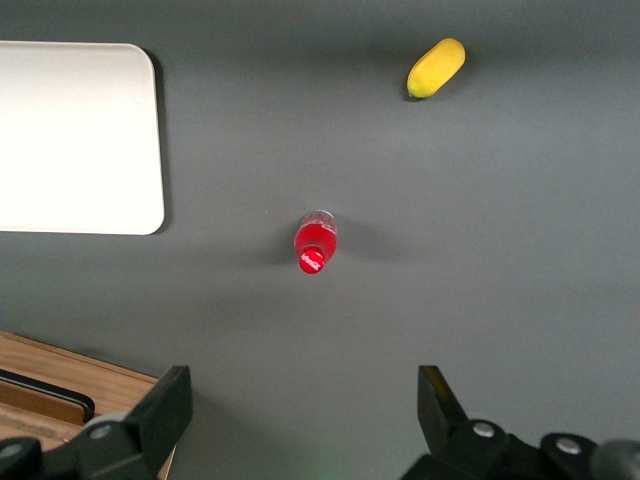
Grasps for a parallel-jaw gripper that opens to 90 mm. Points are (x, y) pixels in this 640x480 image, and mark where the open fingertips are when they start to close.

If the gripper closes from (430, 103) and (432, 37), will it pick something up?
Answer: Yes

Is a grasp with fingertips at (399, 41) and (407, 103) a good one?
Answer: No

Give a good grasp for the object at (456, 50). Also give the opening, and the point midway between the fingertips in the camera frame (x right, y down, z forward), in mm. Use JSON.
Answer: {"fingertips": [[416, 53], [449, 88]], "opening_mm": 64, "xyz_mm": [145, -226, 510]}

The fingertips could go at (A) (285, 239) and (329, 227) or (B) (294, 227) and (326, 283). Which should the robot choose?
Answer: B

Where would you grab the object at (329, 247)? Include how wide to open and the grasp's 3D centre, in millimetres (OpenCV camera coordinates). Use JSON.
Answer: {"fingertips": [[280, 254], [343, 245]], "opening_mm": 70, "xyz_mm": [-14, 10, 423]}

